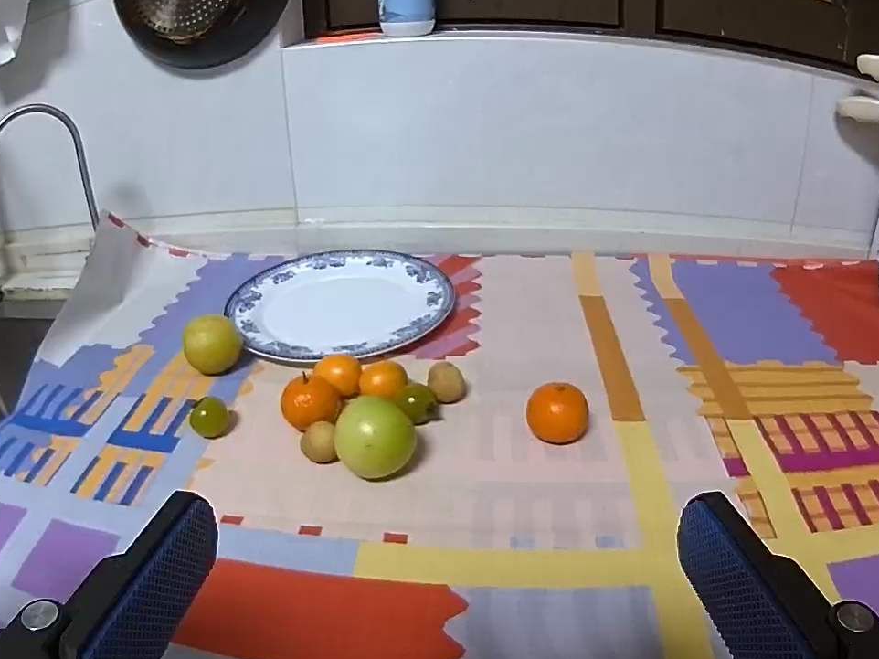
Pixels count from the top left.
Operator: Work out whether the orange near (558, 406) or the blue-rimmed white plate is the more distant one.
Robot: The blue-rimmed white plate
Operator: Ignore everything else; how wide is the orange near (558, 406)?
Robot: 4.0 cm
Operator: the big green fruit near (375, 442) how wide
Robot: 5.0 cm
Operator: Can you tell how far the yellow-green fruit near (213, 344) is from the camera?
Robot: 41.8 cm
Operator: Checking: how far is the big green fruit near (375, 442) from my camera right now?
Robot: 31.9 cm
